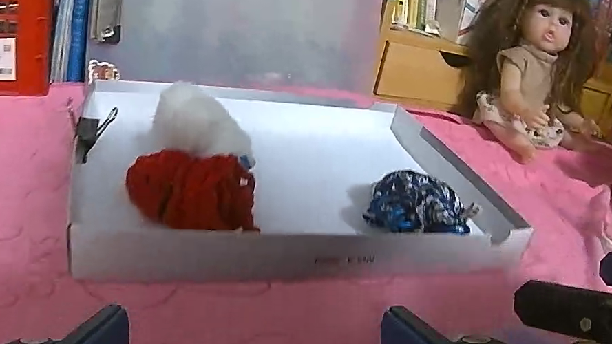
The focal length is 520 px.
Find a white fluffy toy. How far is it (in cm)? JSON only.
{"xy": [195, 124], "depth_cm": 31.6}
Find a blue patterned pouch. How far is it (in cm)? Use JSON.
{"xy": [419, 203], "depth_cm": 31.7}
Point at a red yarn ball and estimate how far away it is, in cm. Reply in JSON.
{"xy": [192, 193], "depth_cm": 28.5}
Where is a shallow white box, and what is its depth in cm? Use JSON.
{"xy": [261, 255], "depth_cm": 27.6}
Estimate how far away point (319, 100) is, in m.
0.489
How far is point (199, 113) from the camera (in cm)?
31.9
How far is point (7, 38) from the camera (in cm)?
43.6
